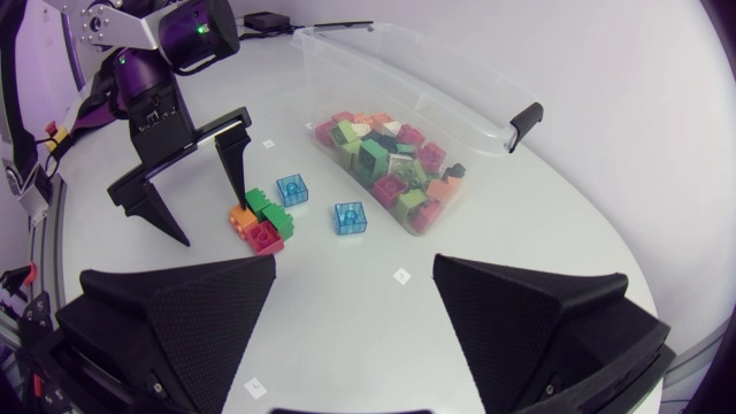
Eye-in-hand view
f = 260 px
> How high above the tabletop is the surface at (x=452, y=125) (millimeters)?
Approx. 171 mm.
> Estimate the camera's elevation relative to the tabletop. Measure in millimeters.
Approx. 261 mm.
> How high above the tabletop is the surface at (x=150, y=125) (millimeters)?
Approx. 173 mm.
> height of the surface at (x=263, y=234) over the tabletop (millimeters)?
Approx. 21 mm.
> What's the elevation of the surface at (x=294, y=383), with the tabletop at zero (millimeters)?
Approx. 0 mm.
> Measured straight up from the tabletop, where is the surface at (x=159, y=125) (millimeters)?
Approx. 172 mm.
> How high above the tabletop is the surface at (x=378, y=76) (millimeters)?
Approx. 172 mm.
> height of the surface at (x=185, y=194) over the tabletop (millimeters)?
Approx. 0 mm.
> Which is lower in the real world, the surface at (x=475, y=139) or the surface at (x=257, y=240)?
The surface at (x=257, y=240).
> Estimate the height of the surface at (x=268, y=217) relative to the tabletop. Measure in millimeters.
Approx. 31 mm.
